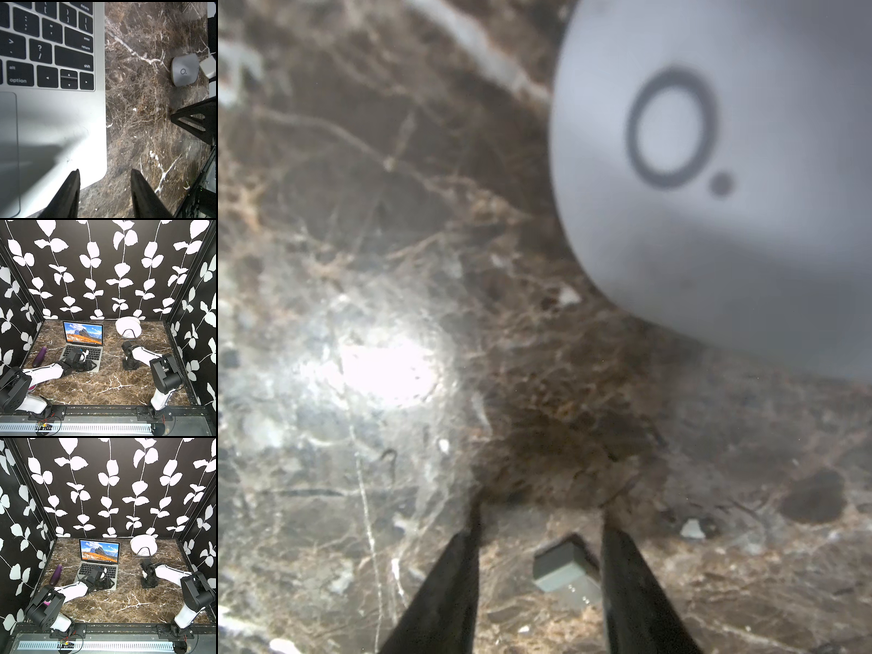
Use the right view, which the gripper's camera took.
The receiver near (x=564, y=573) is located 0.011m from the end effector's fingertips.
